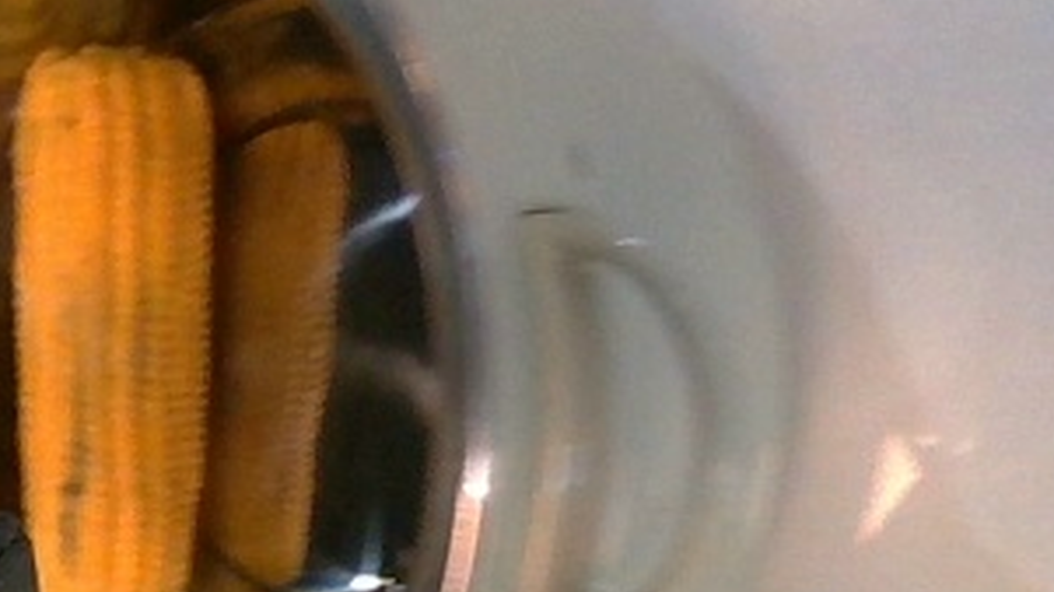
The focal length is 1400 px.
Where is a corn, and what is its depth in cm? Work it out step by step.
Location: (117, 124)
Edges: (19, 348), (208, 348)
Apparent size = 208 - 19 = 189 px
Real size ≈ 4.5 cm
Distance = focal length * real size / apparent size = 1400 * 4.5 / 189 = 33.3 cm
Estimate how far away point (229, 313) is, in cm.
37.6
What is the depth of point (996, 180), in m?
0.320
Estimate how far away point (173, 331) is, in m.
0.345
